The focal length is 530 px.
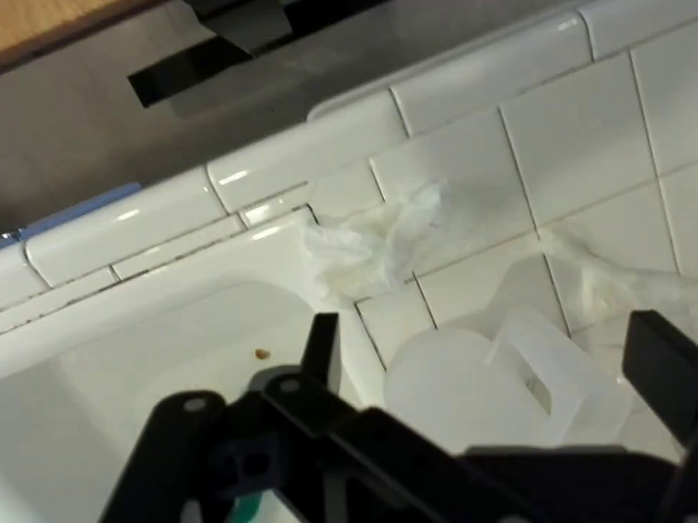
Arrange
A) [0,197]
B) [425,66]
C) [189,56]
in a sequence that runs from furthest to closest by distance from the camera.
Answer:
[0,197]
[189,56]
[425,66]

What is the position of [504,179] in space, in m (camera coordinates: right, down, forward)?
(0.129, -0.067, 0.432)

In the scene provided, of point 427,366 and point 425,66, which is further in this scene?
point 427,366

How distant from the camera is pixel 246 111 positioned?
51.43 inches

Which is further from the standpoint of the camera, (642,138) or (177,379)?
(177,379)

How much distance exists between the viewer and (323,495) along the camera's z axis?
100 mm

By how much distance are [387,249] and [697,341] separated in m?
0.313

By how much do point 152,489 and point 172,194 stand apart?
368mm

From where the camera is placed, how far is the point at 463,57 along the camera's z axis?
1.337 ft

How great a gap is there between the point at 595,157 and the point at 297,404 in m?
0.402

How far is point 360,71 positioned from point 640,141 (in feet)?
3.094

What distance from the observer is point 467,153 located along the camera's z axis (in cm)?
42.4

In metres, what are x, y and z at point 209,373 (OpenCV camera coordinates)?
(-0.181, 0.146, 0.707)

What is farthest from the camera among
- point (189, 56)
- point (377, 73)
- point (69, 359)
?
point (377, 73)

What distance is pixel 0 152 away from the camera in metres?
1.355

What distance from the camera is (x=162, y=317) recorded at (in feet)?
2.208

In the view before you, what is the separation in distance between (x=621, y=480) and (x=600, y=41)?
16.05 inches

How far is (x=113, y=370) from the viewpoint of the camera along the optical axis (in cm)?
69.5

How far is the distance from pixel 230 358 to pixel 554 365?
465 millimetres

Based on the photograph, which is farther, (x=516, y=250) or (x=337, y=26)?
(x=337, y=26)

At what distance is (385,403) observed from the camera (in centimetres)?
47.9

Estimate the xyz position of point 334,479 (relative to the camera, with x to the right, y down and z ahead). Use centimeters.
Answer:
(-0.3, 3.9, 9.5)

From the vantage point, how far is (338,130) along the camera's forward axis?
16.33 inches
